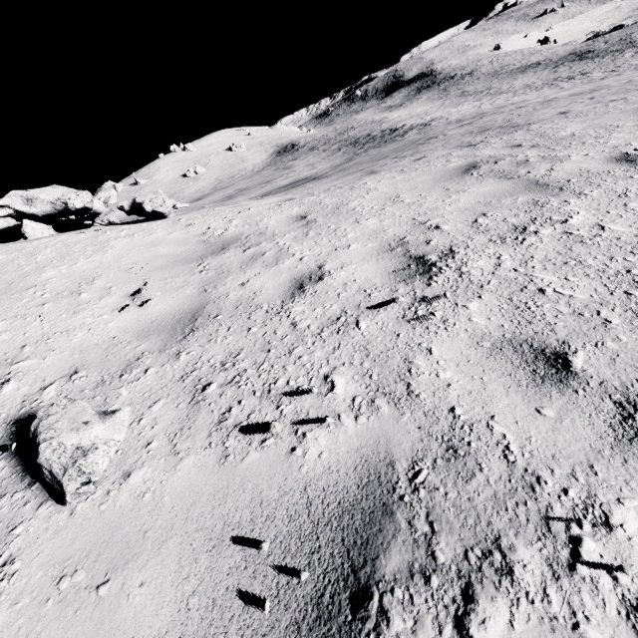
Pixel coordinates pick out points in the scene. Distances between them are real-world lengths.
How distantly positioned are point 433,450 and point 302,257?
2.66 metres

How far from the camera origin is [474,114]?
32000 millimetres

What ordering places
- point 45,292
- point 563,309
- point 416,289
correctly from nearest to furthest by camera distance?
1. point 563,309
2. point 416,289
3. point 45,292

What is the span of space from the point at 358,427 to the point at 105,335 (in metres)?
2.71

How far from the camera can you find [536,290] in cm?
209

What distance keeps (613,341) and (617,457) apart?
0.70 meters

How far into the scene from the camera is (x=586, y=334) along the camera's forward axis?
168cm

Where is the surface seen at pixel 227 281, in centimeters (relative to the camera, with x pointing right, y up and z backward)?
(-102, 42, -358)

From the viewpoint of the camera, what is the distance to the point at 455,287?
2354 millimetres

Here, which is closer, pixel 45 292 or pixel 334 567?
pixel 334 567

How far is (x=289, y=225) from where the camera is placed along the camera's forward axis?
4.83 metres

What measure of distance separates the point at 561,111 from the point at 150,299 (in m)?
11.2

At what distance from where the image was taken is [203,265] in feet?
13.3

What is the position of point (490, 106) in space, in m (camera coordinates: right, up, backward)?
(19.66, 24.33, -36.47)

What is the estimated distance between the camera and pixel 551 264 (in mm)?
2293

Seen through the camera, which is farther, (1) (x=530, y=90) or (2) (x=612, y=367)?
(1) (x=530, y=90)

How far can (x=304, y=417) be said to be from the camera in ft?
5.58

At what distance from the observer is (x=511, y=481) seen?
3.92 feet

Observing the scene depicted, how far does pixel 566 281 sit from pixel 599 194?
5.95 feet

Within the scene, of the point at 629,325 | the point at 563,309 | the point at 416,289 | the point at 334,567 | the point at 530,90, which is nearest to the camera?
the point at 334,567

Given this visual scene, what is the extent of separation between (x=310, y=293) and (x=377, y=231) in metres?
1.38

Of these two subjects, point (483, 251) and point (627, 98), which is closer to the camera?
point (483, 251)

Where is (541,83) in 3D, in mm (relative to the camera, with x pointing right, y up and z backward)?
(33067, 34990, -47344)
